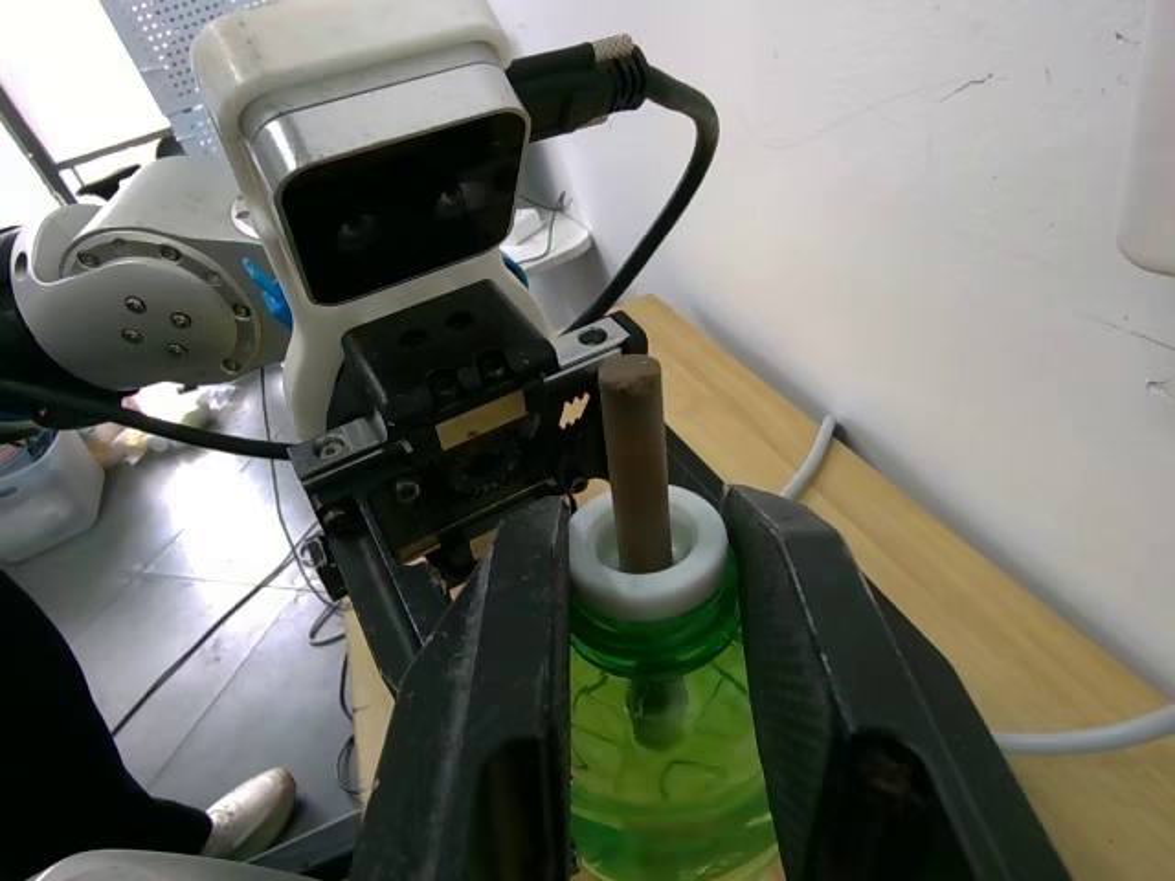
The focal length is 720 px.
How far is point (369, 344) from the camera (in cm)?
14.6
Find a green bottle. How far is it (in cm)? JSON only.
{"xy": [667, 775], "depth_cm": 9.6}
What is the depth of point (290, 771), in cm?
105.8
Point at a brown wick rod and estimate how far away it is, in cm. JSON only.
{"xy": [630, 377], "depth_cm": 8.0}
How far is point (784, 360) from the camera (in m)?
0.477
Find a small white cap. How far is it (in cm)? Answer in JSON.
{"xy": [663, 595], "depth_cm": 8.7}
